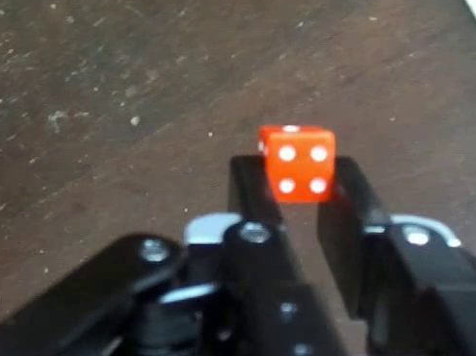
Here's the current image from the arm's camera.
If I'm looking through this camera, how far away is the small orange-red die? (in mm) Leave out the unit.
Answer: 161
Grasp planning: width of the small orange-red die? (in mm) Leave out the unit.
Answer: 15
